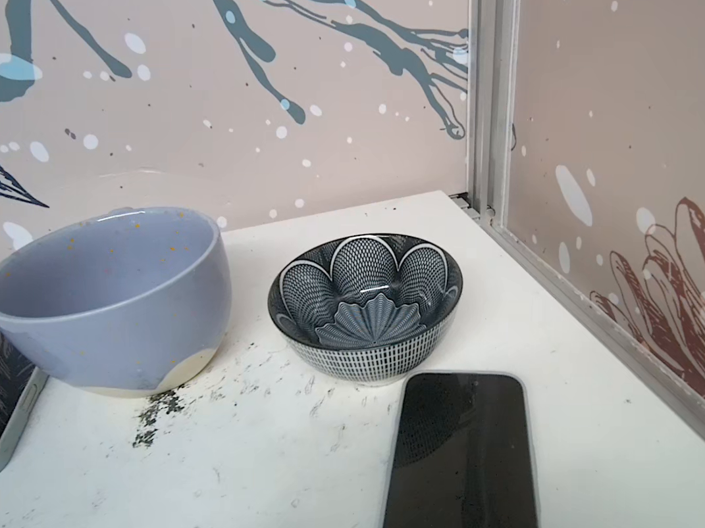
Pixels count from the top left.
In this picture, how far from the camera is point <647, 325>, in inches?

12.4 inches.

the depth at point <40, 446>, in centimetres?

28.3 centimetres.

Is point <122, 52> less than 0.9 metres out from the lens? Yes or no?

Yes.

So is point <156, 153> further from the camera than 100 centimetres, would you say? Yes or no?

No.

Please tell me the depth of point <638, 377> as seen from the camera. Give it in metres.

0.245 metres.

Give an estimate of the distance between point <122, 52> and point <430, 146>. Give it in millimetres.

287 millimetres.

